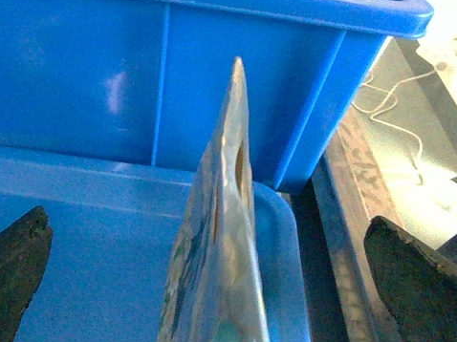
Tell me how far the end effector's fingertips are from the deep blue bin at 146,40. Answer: ~14.7 cm
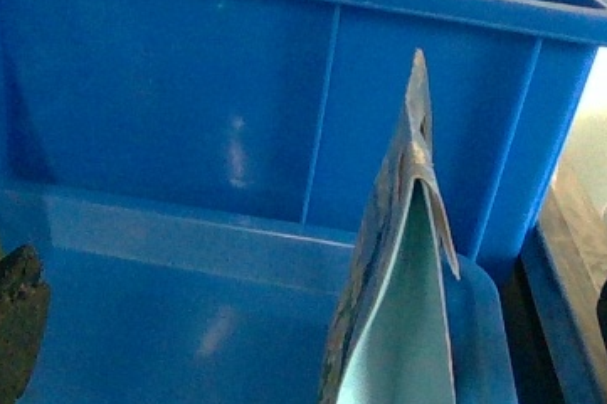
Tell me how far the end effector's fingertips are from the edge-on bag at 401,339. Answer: ~12.1 cm
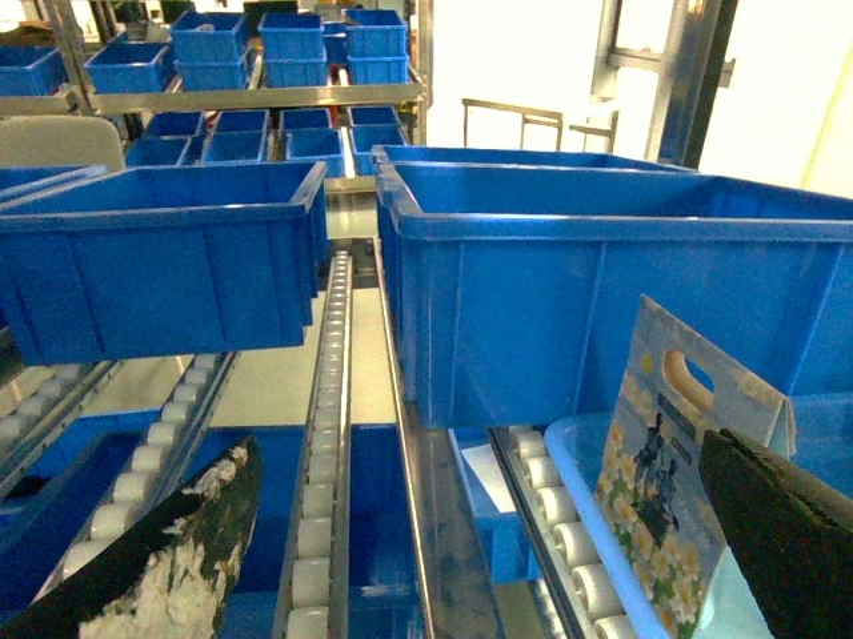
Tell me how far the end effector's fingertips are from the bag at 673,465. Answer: ~21.8 cm
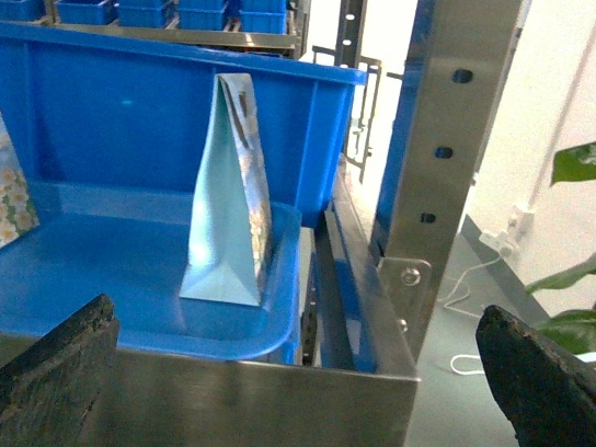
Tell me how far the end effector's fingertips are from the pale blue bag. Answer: ~19.9 cm
